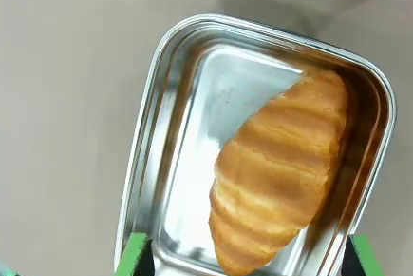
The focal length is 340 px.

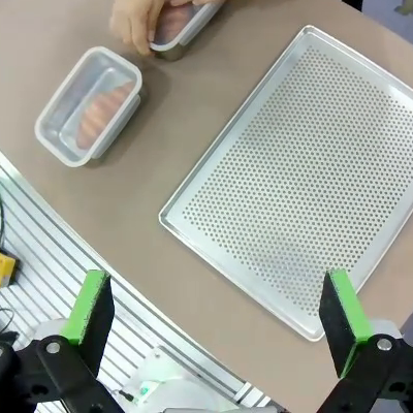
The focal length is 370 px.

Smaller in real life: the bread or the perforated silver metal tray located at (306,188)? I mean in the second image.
bread
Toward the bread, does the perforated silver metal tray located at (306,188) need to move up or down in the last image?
up
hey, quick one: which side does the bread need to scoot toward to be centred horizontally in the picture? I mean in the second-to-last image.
left
